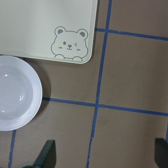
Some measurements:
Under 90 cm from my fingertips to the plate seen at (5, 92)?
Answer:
yes
